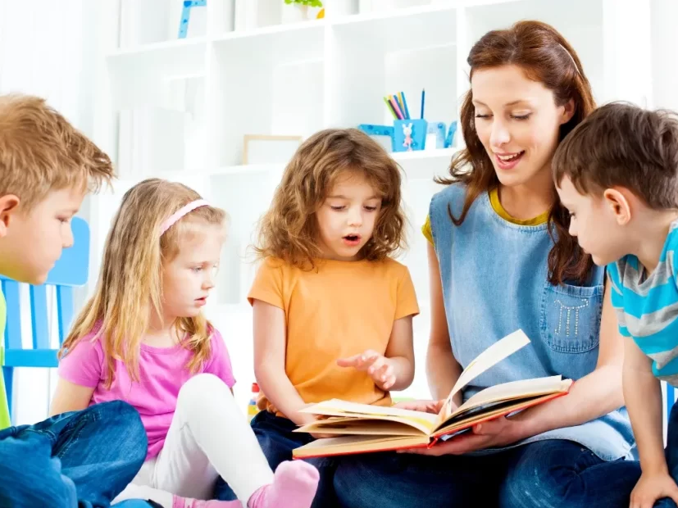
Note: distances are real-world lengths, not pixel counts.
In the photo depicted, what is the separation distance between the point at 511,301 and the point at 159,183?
2.25 ft

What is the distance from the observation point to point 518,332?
103cm

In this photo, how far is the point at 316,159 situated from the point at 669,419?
763 mm

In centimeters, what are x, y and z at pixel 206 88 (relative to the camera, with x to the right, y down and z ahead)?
(-40, -50, 244)

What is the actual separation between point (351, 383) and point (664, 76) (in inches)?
51.1

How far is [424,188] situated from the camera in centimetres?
238

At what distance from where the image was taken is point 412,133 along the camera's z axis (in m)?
2.20

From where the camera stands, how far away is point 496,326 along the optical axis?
1.34 metres

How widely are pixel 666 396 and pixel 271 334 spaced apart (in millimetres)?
844

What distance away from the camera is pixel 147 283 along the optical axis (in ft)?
4.60

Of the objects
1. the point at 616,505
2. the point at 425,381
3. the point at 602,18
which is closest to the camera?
the point at 616,505

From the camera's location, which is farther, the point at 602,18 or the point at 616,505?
the point at 602,18

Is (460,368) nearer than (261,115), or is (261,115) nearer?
(460,368)

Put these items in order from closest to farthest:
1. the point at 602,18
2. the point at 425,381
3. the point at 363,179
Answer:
the point at 363,179 < the point at 602,18 < the point at 425,381

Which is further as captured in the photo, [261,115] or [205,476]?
[261,115]

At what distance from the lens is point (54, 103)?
2518 mm

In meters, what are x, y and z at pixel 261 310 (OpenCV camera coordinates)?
(-0.14, 0.10, 1.46)

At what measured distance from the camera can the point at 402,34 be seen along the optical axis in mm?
2298

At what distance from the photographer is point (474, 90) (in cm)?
131

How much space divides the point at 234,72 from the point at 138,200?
1.13 m

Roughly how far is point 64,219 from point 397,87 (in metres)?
1.54

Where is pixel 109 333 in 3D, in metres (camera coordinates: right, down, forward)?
(-0.40, 0.14, 1.39)

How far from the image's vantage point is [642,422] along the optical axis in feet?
3.43
